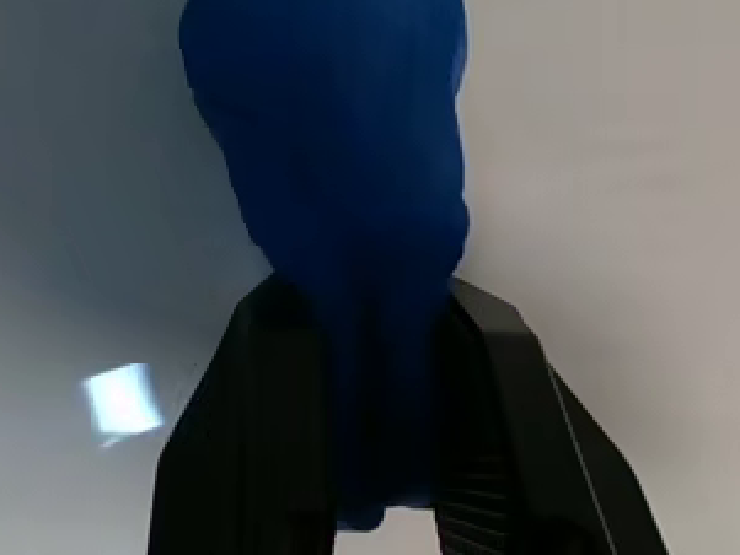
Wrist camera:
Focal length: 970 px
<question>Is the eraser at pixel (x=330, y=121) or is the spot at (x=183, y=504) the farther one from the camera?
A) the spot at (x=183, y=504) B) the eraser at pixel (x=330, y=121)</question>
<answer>B</answer>
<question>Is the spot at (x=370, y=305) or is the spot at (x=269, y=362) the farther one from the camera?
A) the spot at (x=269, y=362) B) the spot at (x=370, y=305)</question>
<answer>B</answer>
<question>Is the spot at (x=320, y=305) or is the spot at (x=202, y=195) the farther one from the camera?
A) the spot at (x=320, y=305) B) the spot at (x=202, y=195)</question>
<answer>B</answer>
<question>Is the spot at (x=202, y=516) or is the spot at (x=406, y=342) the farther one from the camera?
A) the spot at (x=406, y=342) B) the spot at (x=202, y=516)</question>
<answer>A</answer>
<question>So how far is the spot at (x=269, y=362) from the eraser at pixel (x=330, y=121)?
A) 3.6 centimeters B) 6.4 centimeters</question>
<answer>A</answer>
